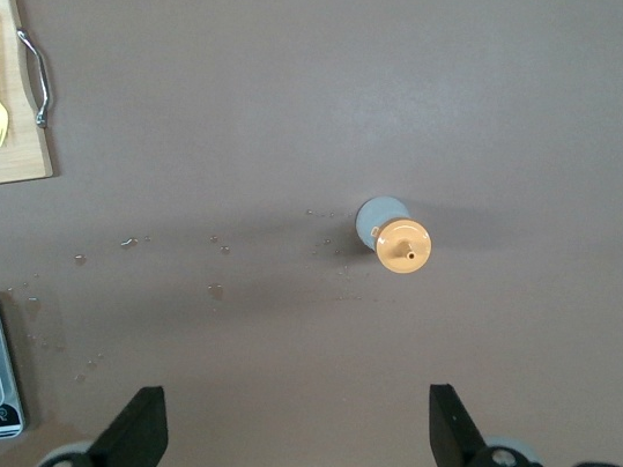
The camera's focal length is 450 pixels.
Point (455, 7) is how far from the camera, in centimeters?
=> Somewhere near 53.6 cm.
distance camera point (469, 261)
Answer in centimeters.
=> Approximately 58.9 cm.
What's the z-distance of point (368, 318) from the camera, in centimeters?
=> Its depth is about 60.6 cm.
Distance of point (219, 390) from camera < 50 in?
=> Yes.
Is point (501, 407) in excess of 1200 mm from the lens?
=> No.
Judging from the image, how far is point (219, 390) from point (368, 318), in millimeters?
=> Looks like 231 mm.
